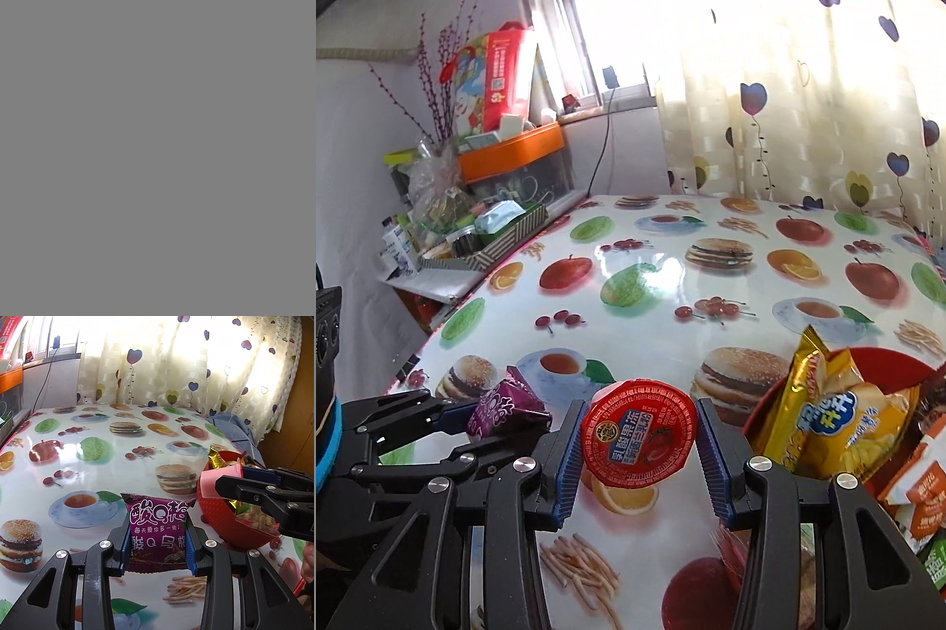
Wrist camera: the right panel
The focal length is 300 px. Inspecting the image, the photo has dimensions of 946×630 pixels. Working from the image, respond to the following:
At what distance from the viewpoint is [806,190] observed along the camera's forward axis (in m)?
0.464

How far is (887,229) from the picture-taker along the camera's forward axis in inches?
14.30

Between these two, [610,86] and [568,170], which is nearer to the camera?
[610,86]

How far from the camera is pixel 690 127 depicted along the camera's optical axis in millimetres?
480

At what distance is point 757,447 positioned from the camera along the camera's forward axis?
5.88 inches

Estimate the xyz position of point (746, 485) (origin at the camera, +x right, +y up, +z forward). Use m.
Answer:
(0.032, -0.047, 0.069)

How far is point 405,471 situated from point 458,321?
1.214ft

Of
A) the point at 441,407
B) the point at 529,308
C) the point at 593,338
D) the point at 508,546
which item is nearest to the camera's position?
the point at 508,546

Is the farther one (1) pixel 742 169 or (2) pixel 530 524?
(1) pixel 742 169

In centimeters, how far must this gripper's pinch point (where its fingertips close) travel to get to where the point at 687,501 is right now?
11.0

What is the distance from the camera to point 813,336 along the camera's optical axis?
17.1 cm

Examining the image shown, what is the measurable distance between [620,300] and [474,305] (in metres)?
0.245

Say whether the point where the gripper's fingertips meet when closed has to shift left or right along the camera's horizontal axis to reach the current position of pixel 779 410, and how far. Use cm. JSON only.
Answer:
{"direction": "right", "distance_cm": 8.3}

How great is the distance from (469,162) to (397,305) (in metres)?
0.683

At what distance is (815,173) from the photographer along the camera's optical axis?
0.435 m

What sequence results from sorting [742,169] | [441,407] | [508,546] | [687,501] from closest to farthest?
[508,546], [441,407], [687,501], [742,169]

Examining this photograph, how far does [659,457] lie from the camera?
0.344ft

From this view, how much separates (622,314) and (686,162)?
430 mm

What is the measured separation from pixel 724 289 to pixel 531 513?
32.0 cm

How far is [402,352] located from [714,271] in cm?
122.7

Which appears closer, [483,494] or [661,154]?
[483,494]

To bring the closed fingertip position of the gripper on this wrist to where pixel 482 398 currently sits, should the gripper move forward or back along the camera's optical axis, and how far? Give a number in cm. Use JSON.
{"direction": "forward", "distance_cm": 2.6}

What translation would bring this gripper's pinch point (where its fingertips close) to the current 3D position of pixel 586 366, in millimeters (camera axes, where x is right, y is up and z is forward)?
(-51, -10, 169)

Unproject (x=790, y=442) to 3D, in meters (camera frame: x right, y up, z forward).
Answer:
(0.087, -0.068, 0.134)

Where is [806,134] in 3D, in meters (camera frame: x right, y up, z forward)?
(0.301, 0.321, 0.385)

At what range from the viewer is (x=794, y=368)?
16.8cm

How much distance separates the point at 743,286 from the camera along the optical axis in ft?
1.107
